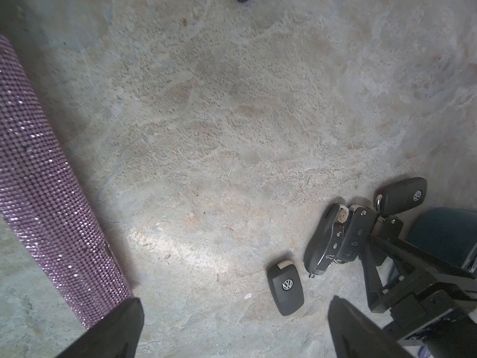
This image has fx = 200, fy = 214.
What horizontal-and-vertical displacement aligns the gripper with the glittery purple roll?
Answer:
11.5 centimetres left and 6.1 centimetres up in the gripper's own frame.
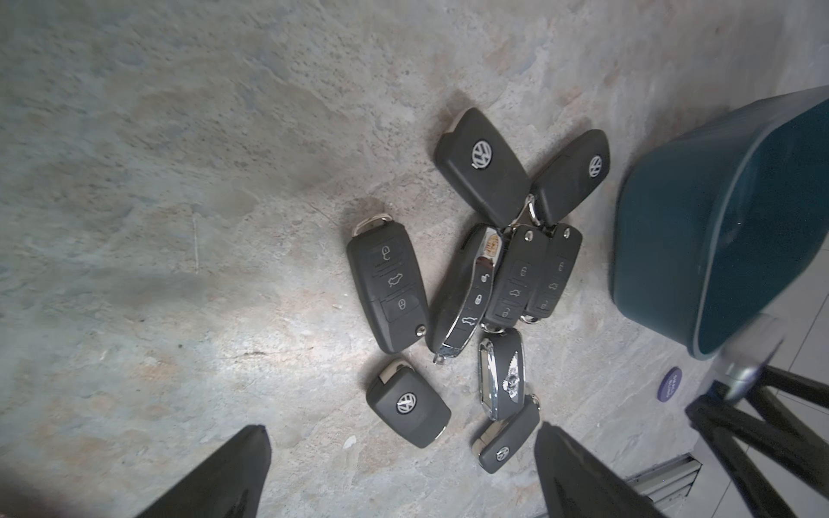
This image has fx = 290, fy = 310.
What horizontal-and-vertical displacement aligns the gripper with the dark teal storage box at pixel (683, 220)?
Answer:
18.1 centimetres right and 3.2 centimetres up in the gripper's own frame.
